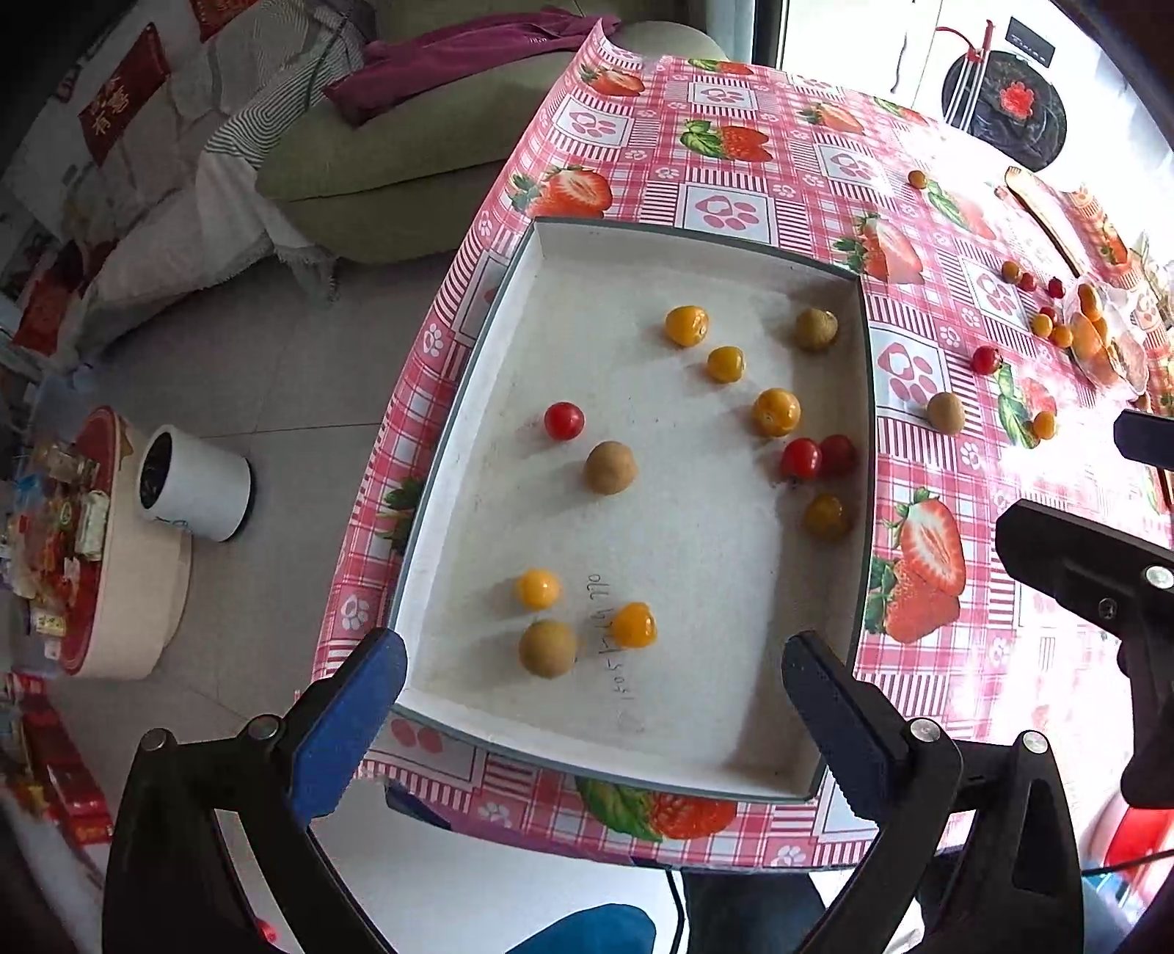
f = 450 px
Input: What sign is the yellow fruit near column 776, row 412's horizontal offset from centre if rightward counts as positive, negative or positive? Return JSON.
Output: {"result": "positive"}
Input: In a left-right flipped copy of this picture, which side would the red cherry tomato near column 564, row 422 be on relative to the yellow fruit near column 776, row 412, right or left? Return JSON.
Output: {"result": "right"}
